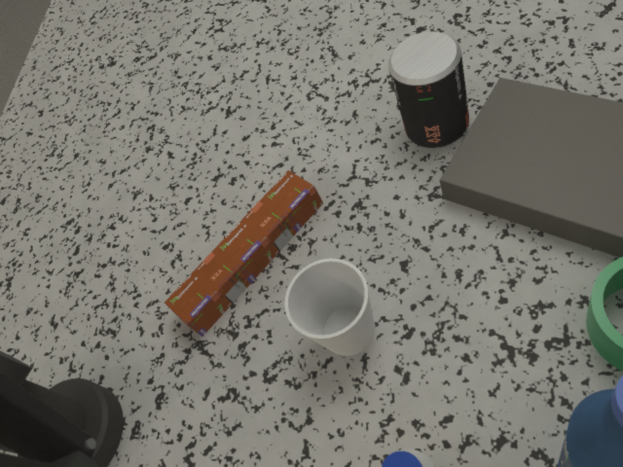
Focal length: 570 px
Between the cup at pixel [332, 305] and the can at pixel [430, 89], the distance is 9 inches.
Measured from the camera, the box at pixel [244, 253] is 24 inches away.
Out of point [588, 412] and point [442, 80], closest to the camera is point [588, 412].
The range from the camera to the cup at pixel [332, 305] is 23 inches.
